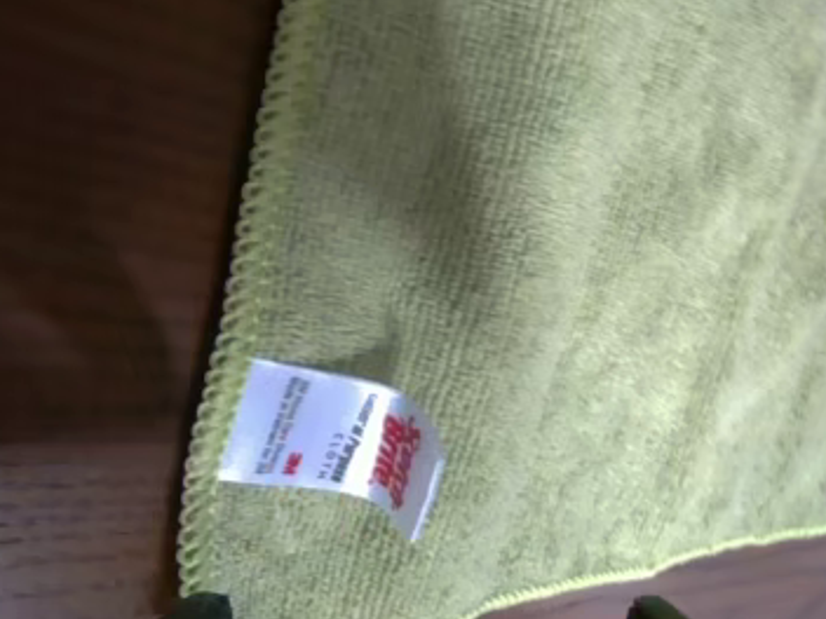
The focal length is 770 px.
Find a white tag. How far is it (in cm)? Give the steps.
Pixel: (334, 434)
Opposite edges: (324, 489), (359, 379)
Apparent span = √((359 - 324)² + (489 - 379)²) = 115 px
Actual span ≈ 2.1 cm
Distance from the camera = focal length · actual span / apparent span = 770 · 2.1 / 115 = 14.1 cm
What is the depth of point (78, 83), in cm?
9.1
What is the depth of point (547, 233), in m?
0.150
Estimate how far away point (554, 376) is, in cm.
16.7
